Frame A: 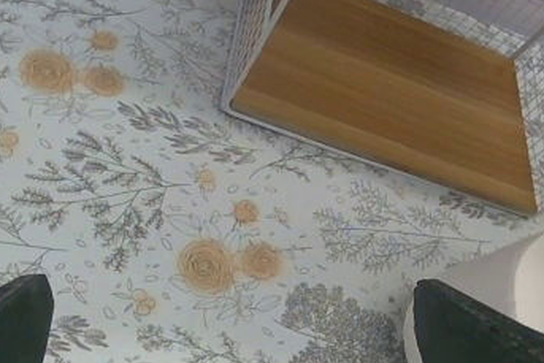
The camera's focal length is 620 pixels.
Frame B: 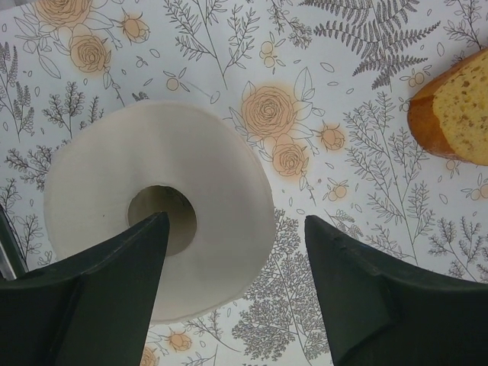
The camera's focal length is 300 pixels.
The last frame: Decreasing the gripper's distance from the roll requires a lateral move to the left.
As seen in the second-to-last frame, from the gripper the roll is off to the right.
